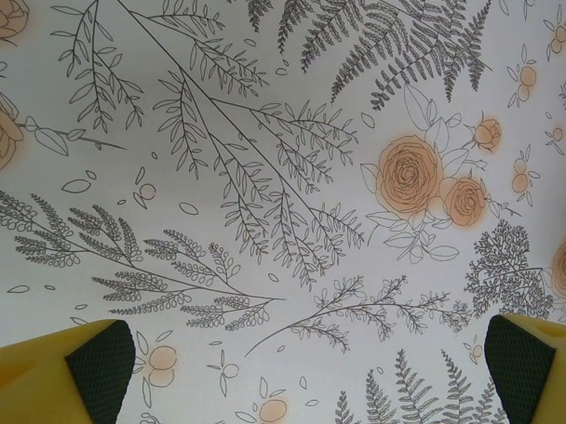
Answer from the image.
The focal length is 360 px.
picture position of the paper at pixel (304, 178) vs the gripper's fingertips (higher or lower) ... higher
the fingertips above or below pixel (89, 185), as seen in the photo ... below
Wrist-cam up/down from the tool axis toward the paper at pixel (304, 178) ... up
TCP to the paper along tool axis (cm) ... 8.0
